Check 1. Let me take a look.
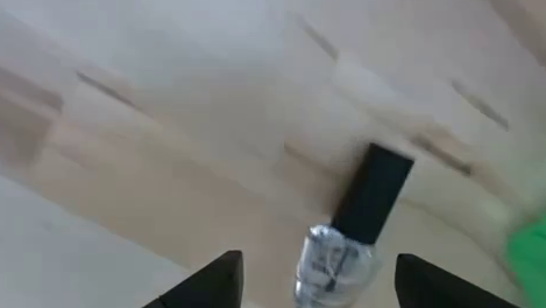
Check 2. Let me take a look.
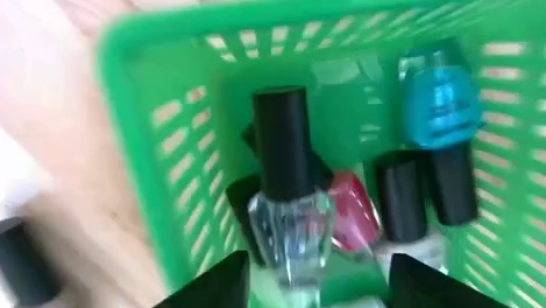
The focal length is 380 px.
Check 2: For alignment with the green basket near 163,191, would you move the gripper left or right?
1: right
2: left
2

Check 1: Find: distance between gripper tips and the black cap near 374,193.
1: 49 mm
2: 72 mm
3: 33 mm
3

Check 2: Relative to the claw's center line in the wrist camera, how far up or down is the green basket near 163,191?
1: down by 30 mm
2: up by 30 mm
2

